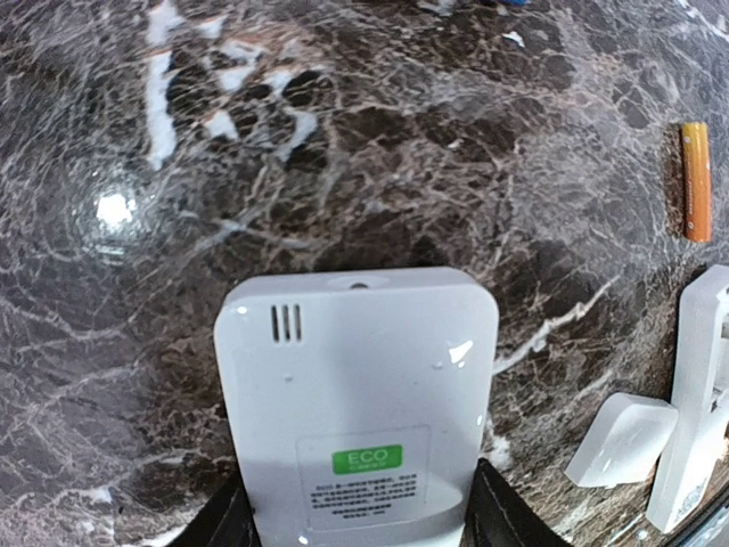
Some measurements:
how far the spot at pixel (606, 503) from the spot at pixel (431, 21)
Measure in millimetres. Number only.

205

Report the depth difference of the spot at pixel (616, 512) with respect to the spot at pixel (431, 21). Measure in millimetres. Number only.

65

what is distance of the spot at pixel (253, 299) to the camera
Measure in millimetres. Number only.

67

